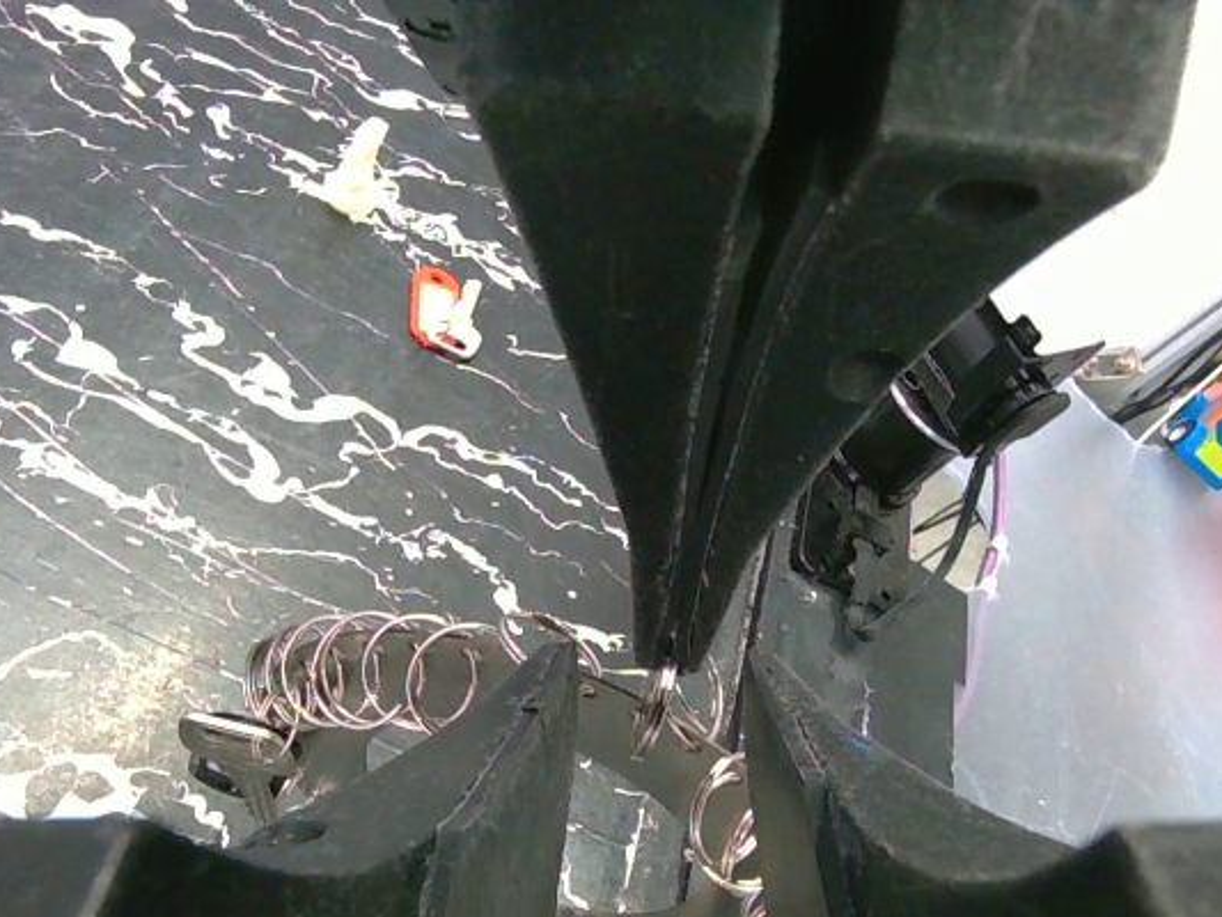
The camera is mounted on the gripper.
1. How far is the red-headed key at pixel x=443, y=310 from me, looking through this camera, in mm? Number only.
417
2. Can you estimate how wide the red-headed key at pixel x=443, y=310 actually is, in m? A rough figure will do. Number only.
0.03
